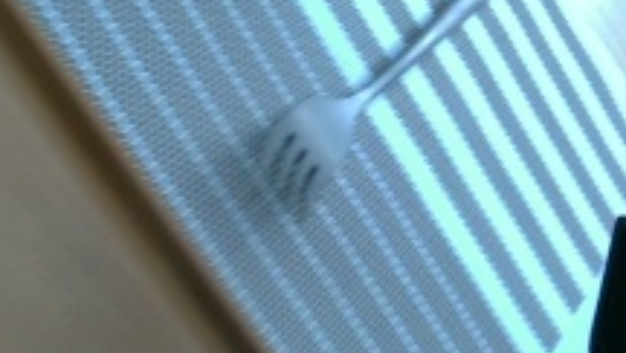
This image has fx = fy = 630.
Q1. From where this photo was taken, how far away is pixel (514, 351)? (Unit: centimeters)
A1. 22.5 centimeters from the camera.

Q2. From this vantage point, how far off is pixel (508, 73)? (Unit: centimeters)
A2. Close to 25.4 centimeters.

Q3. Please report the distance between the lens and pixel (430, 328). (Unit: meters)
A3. Around 0.204 meters.

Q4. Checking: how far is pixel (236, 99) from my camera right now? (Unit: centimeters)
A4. I'd say 17.7 centimeters.

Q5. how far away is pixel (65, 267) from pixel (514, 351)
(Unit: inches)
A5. Straight line: 6.2 inches.

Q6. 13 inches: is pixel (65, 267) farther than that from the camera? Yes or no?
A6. No.

